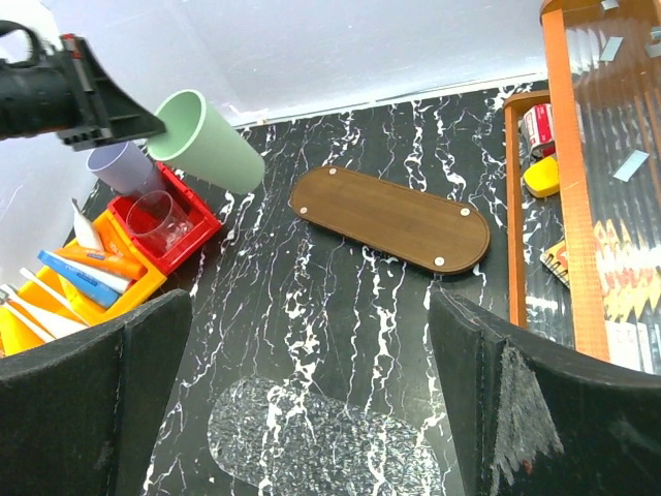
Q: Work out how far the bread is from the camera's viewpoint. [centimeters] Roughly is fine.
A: I can't tell, because I don't see any bread.
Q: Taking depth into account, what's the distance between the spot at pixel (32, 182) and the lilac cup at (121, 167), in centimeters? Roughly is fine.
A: 36 centimetres
